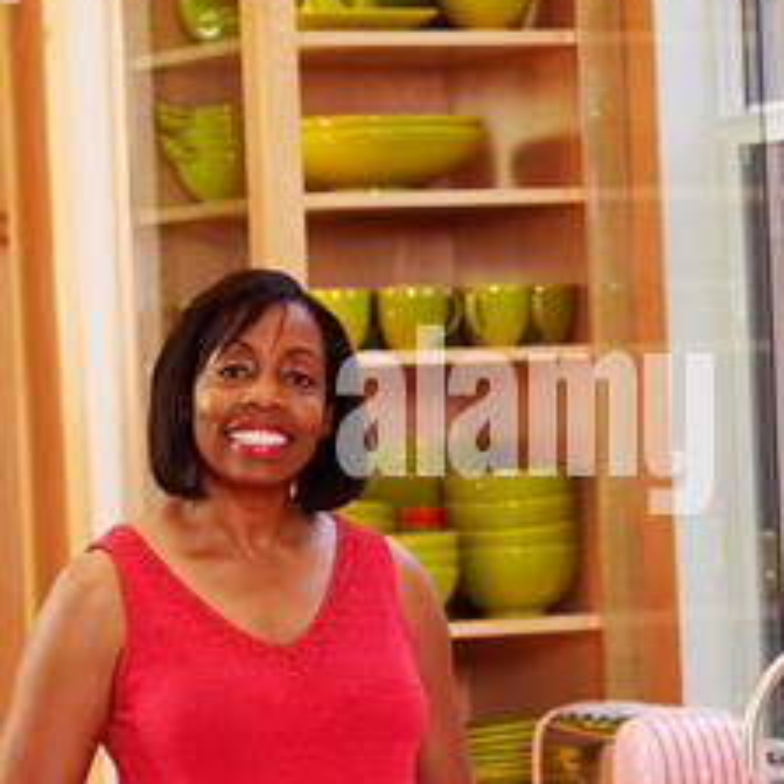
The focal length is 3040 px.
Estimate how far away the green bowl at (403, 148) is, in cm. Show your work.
Edge pixels: (300, 153), (477, 153)
Actual span ≈ 28.1 cm
Span in pixels = 477 − 300 = 177 px
Depth = focal length × actual span ÷ span in pixels = 3040 × 28.1 ÷ 177 = 482.6 cm
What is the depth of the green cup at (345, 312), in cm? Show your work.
Edge pixels: (317, 287), (361, 350)
Actual span ≈ 12.3 cm
Span in pixels = √((361 − 317)² + (350 − 287)²) = 77 px
Depth = focal length × actual span ÷ span in pixels = 3040 × 12.3 ÷ 77 = 485.6 cm
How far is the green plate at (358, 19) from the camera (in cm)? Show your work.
Edge pixels: (296, 19), (437, 19)
Actual span ≈ 22.4 cm
Span in pixels = 437 − 296 = 141 px
Depth = focal length × actual span ÷ span in pixels = 3040 × 22.4 ÷ 141 = 483.0 cm
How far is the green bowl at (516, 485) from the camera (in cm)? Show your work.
Edge pixels: (444, 492), (574, 483)
Actual span ≈ 21.0 cm
Span in pixels = √((574 − 444)² + (492 − 483)²) = 130 px
Depth = focal length × actual span ÷ span in pixels = 3040 × 21.0 ÷ 130 = 491.1 cm
